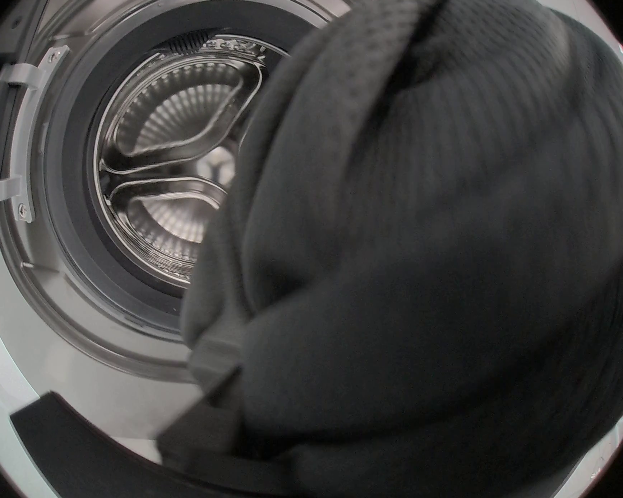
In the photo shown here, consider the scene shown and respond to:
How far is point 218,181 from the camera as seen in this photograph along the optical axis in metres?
0.358

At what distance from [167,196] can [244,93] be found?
0.918 ft

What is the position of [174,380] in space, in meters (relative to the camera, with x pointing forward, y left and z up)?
(0.150, 0.150, -0.148)

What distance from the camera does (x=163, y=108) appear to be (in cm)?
24.7

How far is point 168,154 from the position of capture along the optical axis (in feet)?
0.927

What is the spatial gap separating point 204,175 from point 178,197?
74 millimetres

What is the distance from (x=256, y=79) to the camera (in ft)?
1.028

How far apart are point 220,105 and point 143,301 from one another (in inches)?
15.52

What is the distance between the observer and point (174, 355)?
14.6cm

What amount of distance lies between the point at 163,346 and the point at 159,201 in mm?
319

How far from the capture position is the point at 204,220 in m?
0.380

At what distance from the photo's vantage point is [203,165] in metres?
0.326

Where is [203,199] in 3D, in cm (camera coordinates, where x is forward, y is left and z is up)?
(35.8, 23.2, 10.8)

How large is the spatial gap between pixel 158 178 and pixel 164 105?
0.502 ft

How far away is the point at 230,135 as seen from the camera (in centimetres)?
32.5

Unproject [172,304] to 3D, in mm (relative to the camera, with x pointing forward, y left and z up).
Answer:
(153, 136, -55)

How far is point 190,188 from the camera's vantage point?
0.335 m
